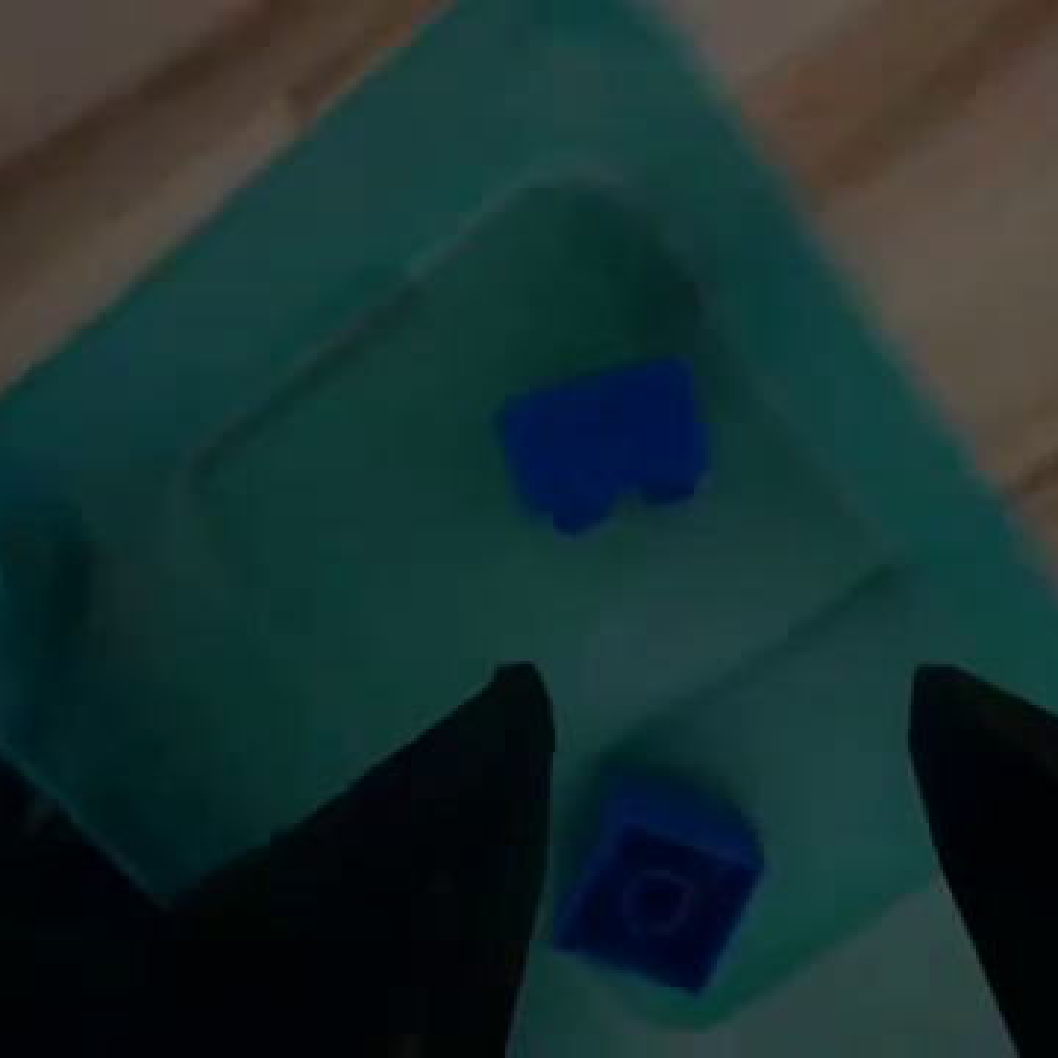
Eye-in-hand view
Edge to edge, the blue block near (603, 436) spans 22 mm.
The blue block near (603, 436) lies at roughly 167 mm from the camera.
